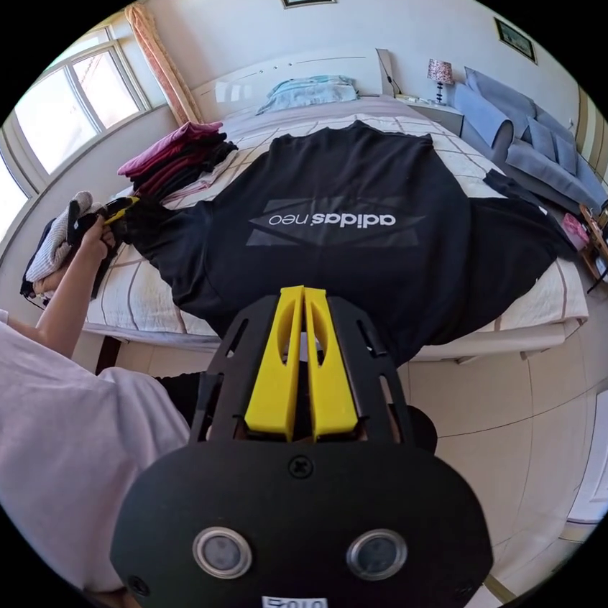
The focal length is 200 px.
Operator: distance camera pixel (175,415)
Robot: 24.2 centimeters.
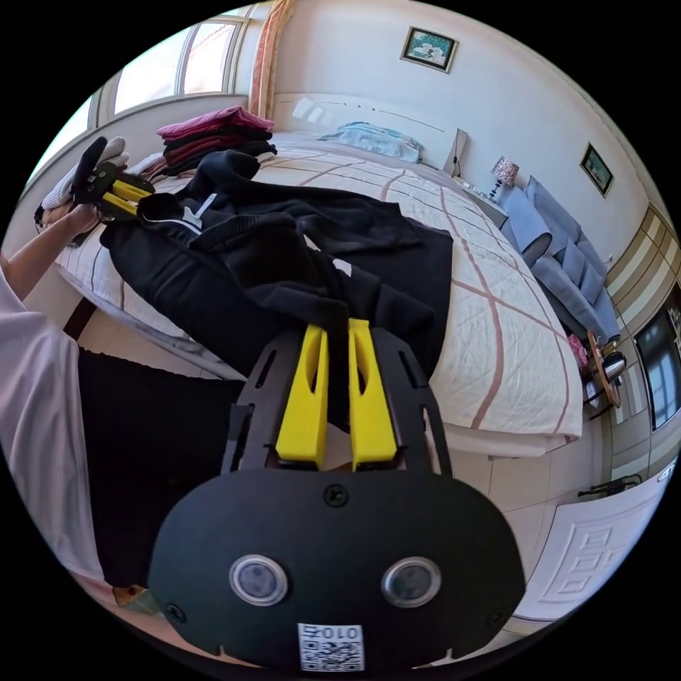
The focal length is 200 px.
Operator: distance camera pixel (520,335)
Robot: 20.8 centimeters.
